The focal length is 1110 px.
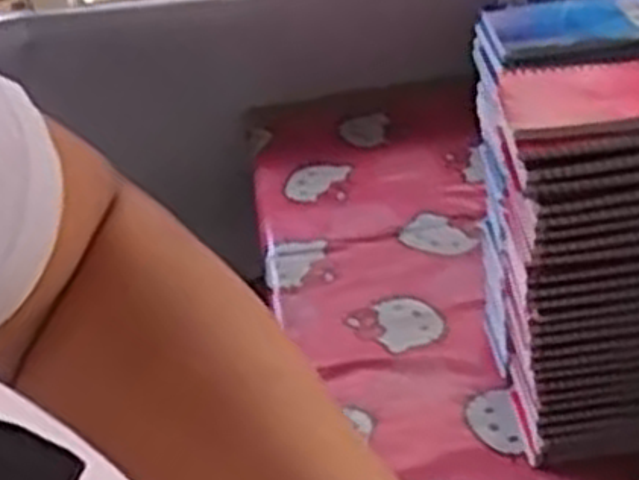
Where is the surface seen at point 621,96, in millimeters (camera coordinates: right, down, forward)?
(192, -91, 697)

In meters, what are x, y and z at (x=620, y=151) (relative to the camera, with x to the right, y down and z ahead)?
(0.183, -0.054, 0.667)

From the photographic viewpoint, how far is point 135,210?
0.420 m

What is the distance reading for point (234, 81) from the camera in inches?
54.87

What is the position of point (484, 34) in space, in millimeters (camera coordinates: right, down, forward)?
(120, -149, 806)

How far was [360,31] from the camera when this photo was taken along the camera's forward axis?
1.372m

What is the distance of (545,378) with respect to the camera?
0.774m

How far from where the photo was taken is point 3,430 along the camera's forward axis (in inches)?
9.97

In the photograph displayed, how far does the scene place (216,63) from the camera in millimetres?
1400

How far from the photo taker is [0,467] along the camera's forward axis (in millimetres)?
242

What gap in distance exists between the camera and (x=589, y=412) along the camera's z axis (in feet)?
2.592

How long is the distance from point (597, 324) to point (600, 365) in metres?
0.039

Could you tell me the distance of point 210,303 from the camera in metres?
0.394
